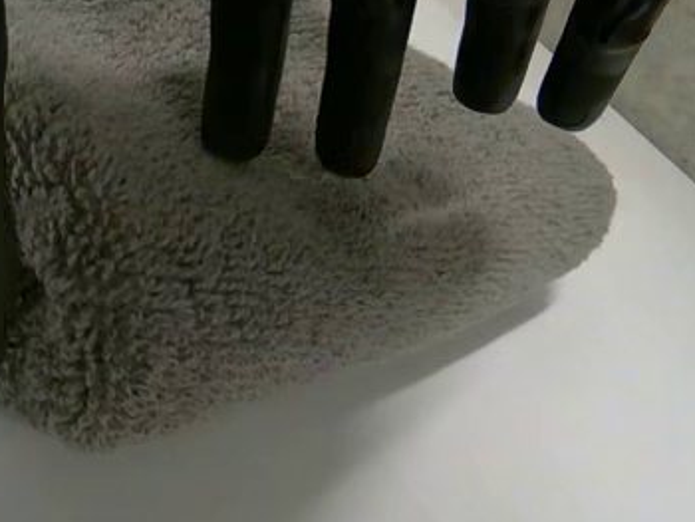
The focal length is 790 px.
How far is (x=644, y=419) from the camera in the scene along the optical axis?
0.400 meters

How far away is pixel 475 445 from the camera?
0.341 m

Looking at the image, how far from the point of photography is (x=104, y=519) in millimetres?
247

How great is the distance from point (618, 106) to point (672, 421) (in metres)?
0.337

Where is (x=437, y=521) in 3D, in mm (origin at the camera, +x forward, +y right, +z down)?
(308, 35, 103)

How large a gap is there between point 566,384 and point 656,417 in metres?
0.053

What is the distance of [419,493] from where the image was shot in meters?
0.312

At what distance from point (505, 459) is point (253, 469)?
119 millimetres

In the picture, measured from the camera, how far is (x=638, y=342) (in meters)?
0.436

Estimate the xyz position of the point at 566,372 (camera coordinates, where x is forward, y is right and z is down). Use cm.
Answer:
(39.6, 10.7, 5.5)

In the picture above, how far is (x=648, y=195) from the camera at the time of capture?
568 mm

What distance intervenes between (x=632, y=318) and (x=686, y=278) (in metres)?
0.078

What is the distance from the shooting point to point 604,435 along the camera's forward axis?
38.0 cm

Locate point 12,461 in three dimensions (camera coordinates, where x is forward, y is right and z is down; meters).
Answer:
(0.244, -0.111, 0.066)

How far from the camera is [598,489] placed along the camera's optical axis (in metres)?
0.358

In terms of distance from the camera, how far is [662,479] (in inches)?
14.98
